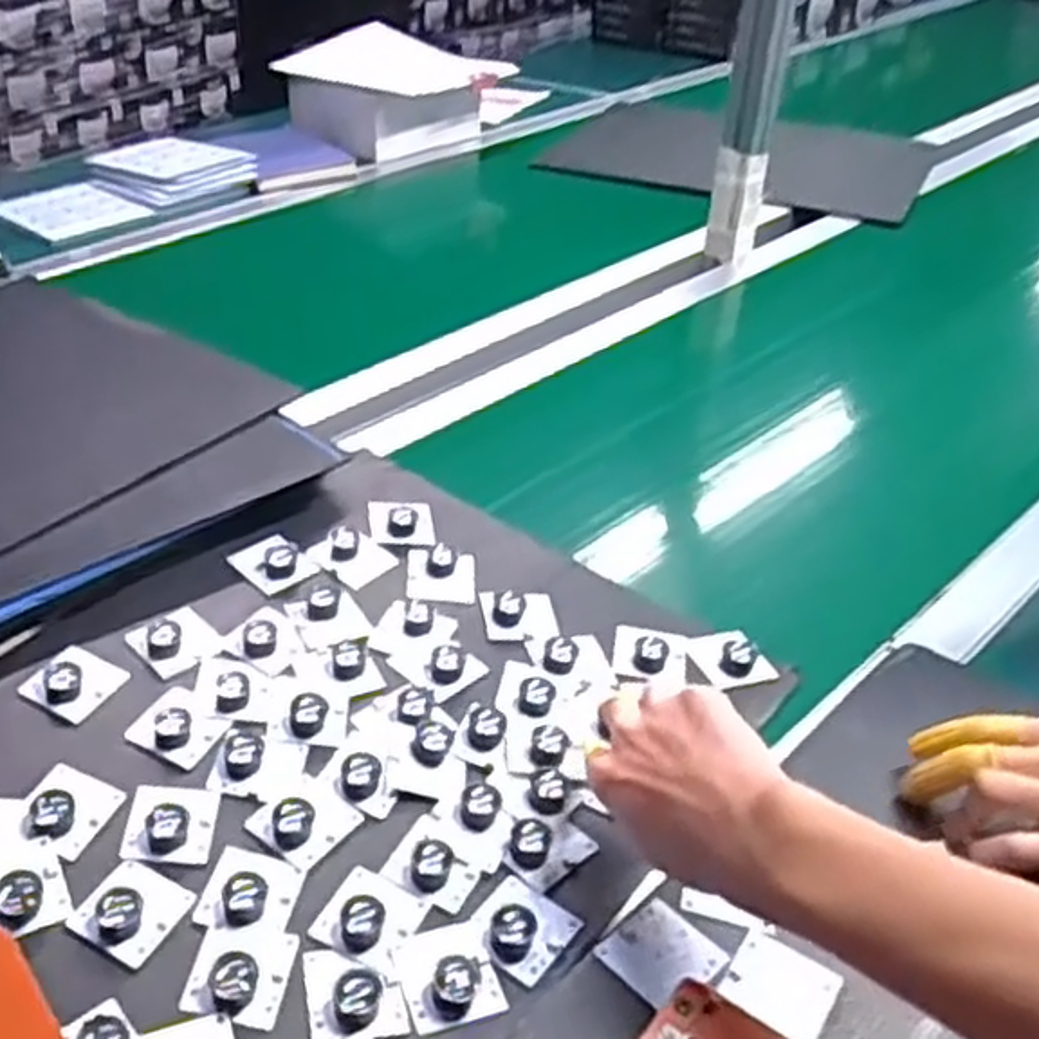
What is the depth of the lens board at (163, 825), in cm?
61.5
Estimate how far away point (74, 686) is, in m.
0.68
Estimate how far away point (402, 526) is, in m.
0.82
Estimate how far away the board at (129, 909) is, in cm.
57.3
